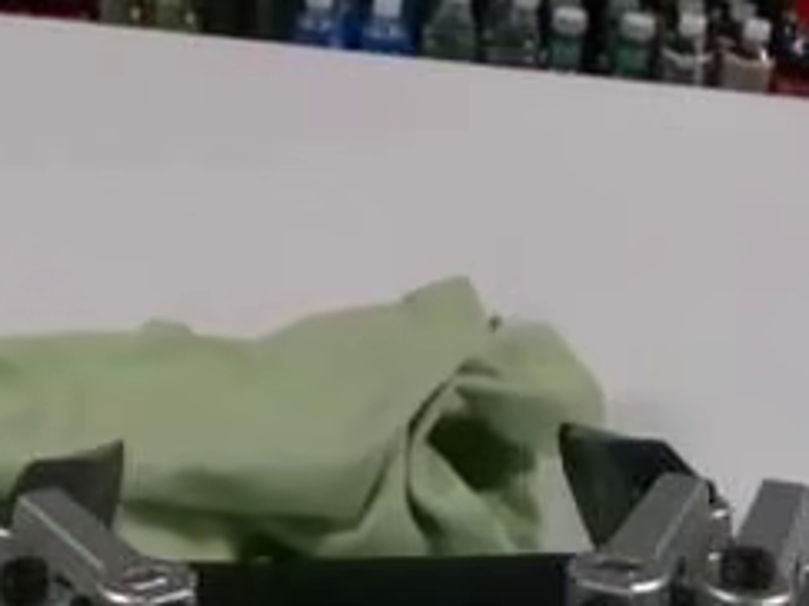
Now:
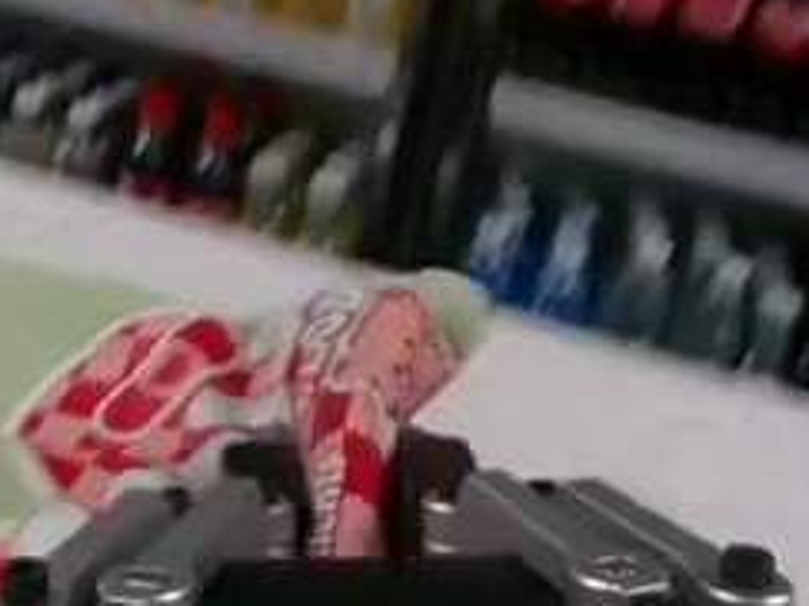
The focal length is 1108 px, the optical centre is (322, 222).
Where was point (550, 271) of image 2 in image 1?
[374, 21]
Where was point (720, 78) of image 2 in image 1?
out of view
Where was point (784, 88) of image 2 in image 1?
out of view
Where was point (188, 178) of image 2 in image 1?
out of view
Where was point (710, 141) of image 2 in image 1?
out of view
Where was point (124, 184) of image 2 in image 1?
out of view
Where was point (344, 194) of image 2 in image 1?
out of view
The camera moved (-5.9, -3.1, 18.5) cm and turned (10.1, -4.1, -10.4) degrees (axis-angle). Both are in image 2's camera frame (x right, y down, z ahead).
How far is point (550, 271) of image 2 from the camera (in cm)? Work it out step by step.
Same point in image 1: (374, 21)
Lens distortion: small
Without the rotation = (374, 21) rotated by (-10.1, 4.1, 10.4) degrees = (470, 237)
Parallax in x = 470 − 550 = -80 px
Pixels from centre = 470 − 322 = 148 px
Depth = (focal length × move right − pixels from centre × move ahead) ÷ parallax = (1108 × (-5.9) − 148 × 18.5) ÷ (-80) = (-6537.2 − 2738) ÷ (-80) = -9275.2 ÷ (-80) = 115.9 cm
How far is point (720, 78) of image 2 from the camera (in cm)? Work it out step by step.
Same point in image 1: out of view, so can't triangulate
Depth ≈ 110.8 cm
